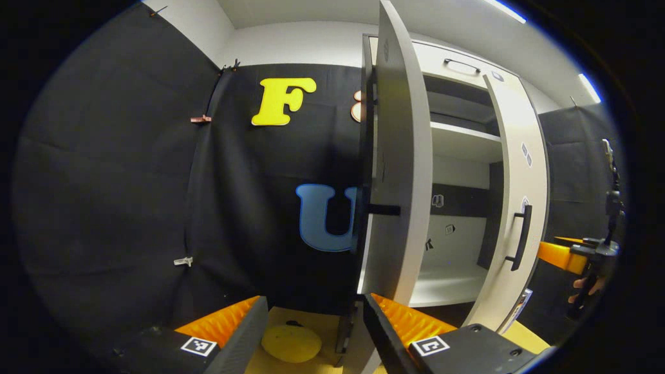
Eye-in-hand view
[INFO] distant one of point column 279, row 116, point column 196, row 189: Point column 279, row 116
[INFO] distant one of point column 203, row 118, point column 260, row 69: Point column 260, row 69
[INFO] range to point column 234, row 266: 32 in
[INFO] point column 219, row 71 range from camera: 32 in
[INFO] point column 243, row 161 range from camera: 34 in
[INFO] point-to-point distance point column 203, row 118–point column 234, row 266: 32 in
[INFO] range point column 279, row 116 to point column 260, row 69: 15 in
